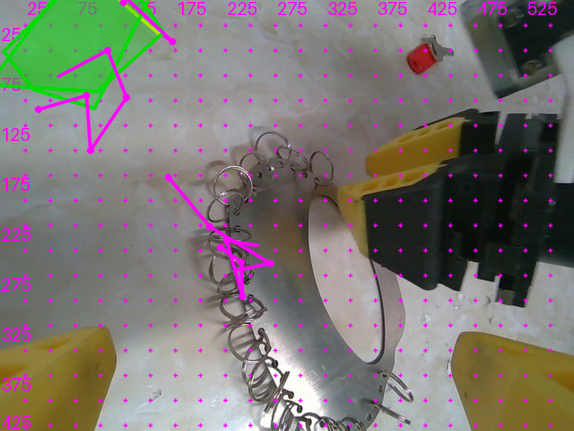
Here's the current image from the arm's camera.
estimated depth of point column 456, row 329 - 278 mm.
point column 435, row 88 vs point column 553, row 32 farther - Point column 435, row 88.
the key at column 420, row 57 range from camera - 334 mm.
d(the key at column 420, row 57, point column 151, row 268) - 310 mm.
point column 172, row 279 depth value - 176 mm.
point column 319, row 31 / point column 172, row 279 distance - 219 mm.
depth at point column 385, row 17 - 326 mm.
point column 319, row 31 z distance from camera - 274 mm.
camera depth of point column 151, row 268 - 172 mm.
